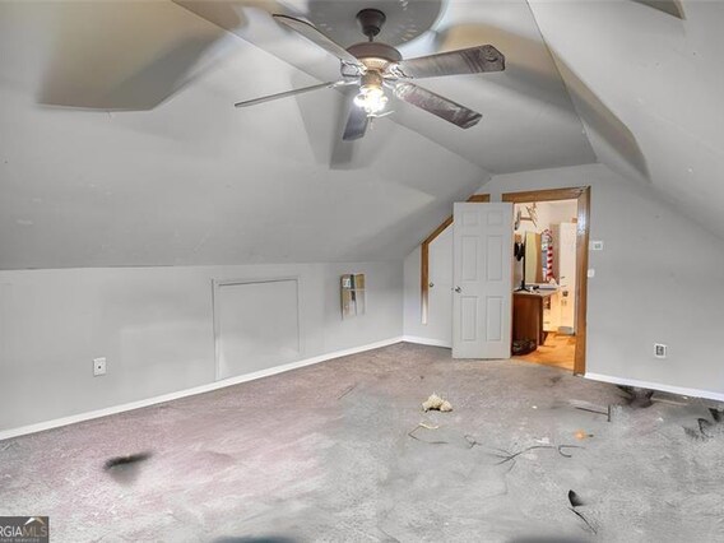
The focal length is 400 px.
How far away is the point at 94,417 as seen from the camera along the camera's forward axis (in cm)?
334

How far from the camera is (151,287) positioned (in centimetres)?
362

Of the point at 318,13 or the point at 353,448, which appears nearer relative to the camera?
the point at 318,13

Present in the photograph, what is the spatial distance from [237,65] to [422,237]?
371 centimetres

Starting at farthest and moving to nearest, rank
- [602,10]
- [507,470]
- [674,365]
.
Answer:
[674,365]
[507,470]
[602,10]

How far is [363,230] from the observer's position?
473 centimetres

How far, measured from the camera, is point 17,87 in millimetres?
2009

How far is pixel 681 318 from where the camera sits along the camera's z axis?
12.4 feet

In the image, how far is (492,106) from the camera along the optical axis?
2.89 metres

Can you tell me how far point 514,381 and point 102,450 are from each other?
3552 millimetres

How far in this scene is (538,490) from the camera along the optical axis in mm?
2234

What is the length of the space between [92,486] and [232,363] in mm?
1829

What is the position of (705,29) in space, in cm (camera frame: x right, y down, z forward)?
(93, -65, 106)

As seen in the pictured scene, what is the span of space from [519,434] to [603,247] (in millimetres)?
2414

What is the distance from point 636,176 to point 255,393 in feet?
13.1

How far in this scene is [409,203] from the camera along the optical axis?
4704mm

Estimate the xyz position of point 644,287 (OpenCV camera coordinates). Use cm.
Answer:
(287, 16, 399)

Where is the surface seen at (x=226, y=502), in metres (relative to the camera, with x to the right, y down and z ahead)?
(-0.72, 1.24, 2.19)

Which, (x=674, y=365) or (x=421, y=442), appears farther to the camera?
(x=674, y=365)

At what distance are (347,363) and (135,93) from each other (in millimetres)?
3482

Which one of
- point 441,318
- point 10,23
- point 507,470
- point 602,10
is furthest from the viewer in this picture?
point 441,318

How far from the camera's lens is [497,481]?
2332 millimetres

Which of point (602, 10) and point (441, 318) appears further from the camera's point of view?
point (441, 318)
